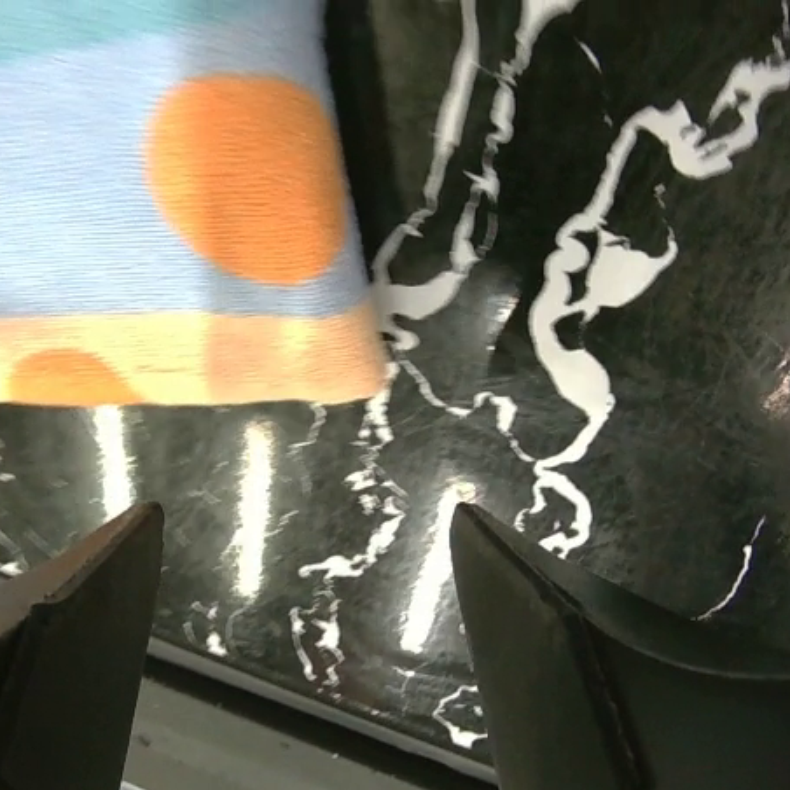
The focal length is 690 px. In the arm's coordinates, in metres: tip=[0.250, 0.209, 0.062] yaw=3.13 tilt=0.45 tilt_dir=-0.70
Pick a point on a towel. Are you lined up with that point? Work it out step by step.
Towel: at (35, 201)
Where the gripper would land: (369, 402)
Gap right in the picture ≈ -0.079 m
Gap up in the picture ≈ 0.053 m
Picture right, in the arm's axes = (cos(yaw), sin(yaw)) = (cos(3.13), sin(3.13)) = (-1.000, 0.012)
Picture up, in the arm's axes = (-sin(yaw), cos(yaw)) = (-0.012, -1.000)
Move = gap right * picture right + gap up * picture up = -0.079 * (-1.000, 0.012) + 0.053 * (-0.012, -1.000) = (0.078, -0.054) m
New position = tip + move = (0.250, 0.209) + (0.078, -0.054) = (0.328, 0.155) m
Length of the move = sqrt(0.078^2 + (-0.054)^2) = 0.095 m
Lined up (within 0.02 m)? 0.095 >= 0.02, so no
